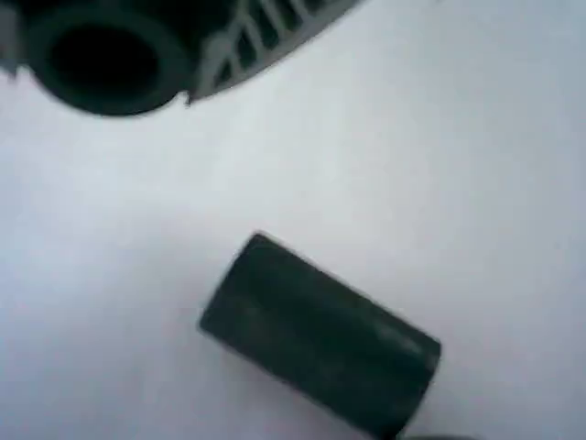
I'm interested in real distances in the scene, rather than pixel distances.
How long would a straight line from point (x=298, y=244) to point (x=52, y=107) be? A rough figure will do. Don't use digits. eleven centimetres
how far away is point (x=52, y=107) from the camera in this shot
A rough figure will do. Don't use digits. sixteen centimetres
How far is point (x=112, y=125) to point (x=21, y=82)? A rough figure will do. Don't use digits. four centimetres
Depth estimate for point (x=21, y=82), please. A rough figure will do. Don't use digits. sixteen centimetres
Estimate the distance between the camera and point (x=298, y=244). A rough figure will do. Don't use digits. nineteen centimetres
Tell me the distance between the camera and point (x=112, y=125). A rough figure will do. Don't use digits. seventeen centimetres
